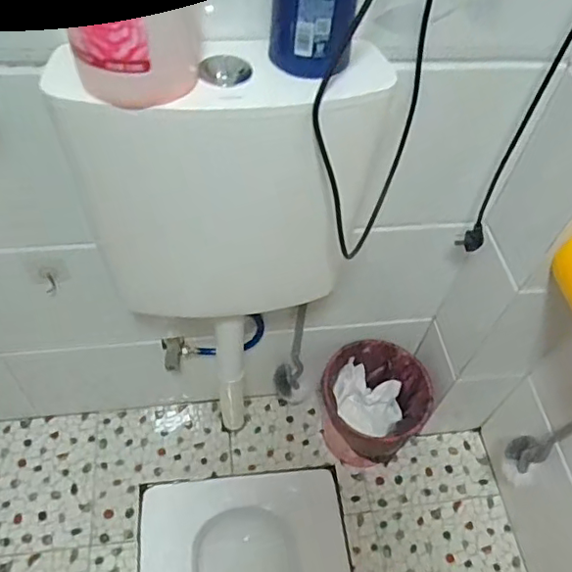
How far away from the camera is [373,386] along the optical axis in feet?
4.07

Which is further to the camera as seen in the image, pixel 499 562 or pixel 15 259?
pixel 499 562

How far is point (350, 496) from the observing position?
4.100 feet

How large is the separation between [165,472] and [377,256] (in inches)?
26.32

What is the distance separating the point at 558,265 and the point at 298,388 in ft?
2.01

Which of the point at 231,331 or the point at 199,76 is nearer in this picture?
the point at 199,76

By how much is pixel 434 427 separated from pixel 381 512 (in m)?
0.23

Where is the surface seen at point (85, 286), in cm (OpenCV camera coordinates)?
(-32.8, 0.1, 93.4)

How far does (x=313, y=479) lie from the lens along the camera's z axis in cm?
125.8

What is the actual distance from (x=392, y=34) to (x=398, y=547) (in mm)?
1008

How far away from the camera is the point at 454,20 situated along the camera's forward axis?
65.4 centimetres

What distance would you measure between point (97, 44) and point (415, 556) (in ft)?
3.71

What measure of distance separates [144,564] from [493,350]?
0.83 metres

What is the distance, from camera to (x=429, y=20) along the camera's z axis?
648 mm

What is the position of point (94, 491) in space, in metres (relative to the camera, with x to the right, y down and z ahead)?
(-0.409, 0.438, 1.216)

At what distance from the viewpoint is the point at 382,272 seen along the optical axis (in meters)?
1.25

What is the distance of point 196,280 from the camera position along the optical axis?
861 mm

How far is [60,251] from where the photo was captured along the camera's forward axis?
0.87 meters

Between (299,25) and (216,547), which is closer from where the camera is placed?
(299,25)

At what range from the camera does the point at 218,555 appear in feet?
3.94

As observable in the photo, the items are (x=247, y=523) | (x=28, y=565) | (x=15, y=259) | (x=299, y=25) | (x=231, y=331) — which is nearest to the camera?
(x=299, y=25)

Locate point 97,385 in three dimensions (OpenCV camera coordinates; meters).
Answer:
(-0.431, 0.227, 1.301)

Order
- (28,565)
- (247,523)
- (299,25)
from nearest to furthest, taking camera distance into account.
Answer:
1. (299,25)
2. (28,565)
3. (247,523)
